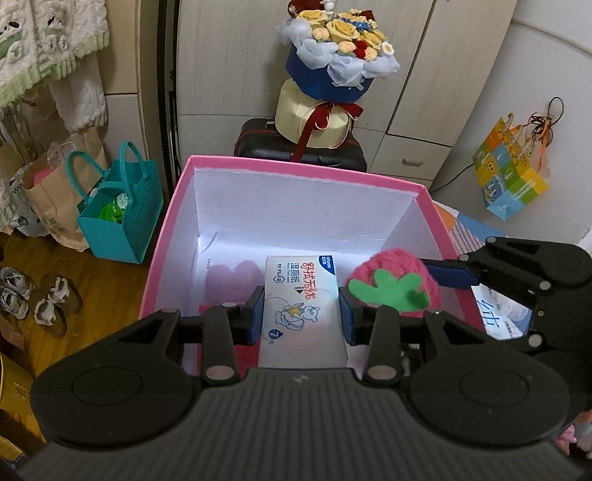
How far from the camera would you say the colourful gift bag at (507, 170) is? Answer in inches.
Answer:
Its depth is about 24.1 inches.
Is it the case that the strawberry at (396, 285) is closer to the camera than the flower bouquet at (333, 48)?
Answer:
yes
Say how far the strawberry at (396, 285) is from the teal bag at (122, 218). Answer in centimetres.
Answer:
Around 70.0 centimetres.
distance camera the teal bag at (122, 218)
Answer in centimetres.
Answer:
61.9 centimetres or so.
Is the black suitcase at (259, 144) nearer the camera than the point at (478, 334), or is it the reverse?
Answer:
The point at (478, 334), I think.
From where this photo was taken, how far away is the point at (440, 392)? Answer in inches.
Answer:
1.9 inches from the camera.
